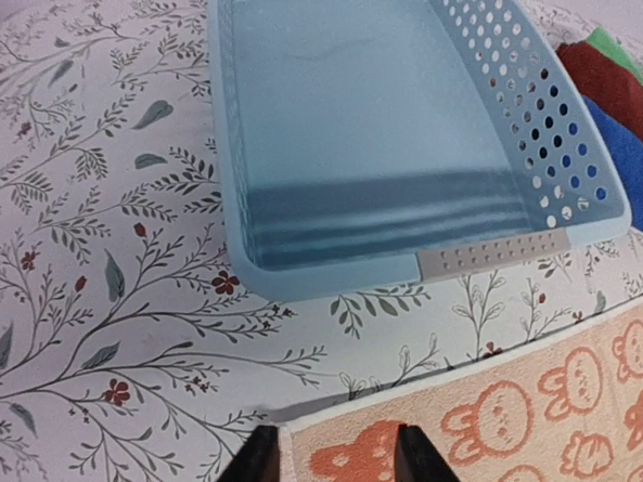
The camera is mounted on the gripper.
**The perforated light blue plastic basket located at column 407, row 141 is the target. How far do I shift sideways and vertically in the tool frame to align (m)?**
right: 0.047, then up: 0.053

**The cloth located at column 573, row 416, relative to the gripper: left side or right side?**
right

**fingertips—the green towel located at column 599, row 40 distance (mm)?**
420

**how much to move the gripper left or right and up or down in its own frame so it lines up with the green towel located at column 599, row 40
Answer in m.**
right: 0.268, then up: 0.170

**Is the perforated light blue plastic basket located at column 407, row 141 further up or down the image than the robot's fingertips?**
up

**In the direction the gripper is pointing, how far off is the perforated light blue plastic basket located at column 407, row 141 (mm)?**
191

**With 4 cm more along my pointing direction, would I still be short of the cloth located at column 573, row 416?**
yes

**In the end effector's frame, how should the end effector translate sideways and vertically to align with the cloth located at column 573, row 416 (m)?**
right: 0.166, then down: 0.105

